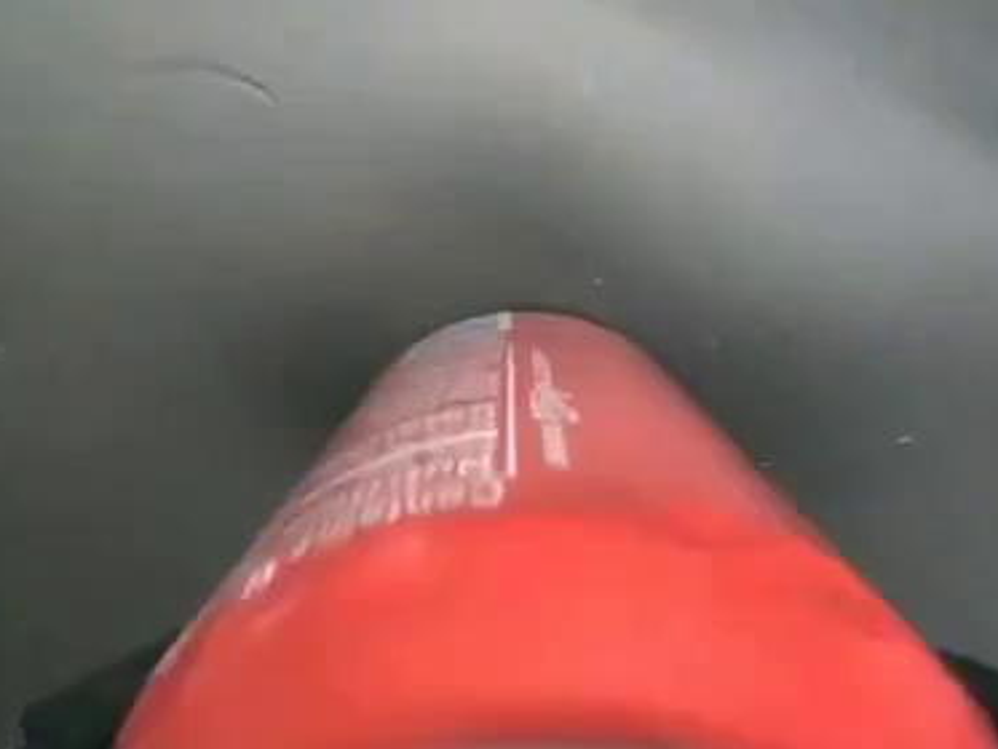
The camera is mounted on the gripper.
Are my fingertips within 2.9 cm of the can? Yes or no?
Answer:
no
